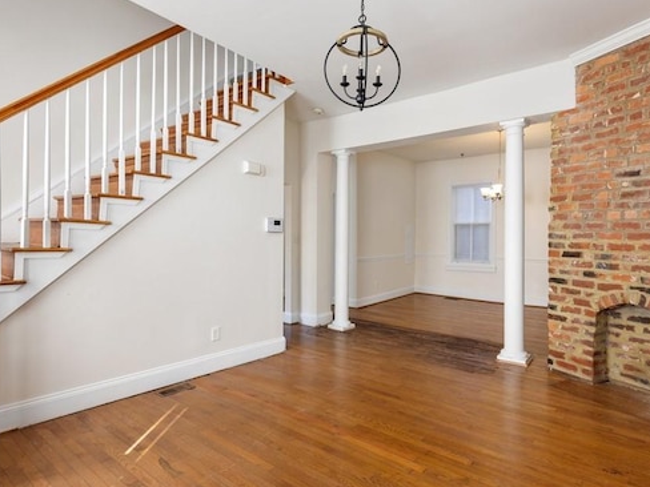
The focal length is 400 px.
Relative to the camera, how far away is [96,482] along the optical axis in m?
2.19

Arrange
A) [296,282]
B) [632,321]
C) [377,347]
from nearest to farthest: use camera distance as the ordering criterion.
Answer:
1. [632,321]
2. [377,347]
3. [296,282]

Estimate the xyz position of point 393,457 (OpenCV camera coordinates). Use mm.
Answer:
(410, 1260, 2328)

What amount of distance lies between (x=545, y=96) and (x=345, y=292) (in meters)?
3.30

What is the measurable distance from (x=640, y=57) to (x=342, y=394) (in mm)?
3596

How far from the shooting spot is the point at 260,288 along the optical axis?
14.0 ft

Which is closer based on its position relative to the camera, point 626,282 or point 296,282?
point 626,282

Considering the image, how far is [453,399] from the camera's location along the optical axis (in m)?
3.10

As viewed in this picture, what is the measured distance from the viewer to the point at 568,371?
11.4 ft

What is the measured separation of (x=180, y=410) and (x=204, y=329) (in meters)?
0.88

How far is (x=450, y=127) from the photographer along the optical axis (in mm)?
4183

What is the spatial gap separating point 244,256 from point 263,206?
565 millimetres

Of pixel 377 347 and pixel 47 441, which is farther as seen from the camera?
pixel 377 347

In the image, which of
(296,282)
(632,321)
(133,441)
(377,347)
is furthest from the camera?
(296,282)

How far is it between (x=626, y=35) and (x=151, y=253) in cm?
424

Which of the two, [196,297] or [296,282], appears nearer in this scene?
[196,297]

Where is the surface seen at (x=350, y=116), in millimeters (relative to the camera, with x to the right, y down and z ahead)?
(347, -1652, 5091)

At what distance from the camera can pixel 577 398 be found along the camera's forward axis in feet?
10.0

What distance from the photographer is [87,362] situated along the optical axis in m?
3.08

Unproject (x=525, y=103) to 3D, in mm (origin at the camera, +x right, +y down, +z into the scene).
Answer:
(1934, -1354, 3668)

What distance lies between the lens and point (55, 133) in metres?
3.86

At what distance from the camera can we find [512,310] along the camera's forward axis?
12.8 ft

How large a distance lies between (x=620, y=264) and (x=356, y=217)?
4288 millimetres
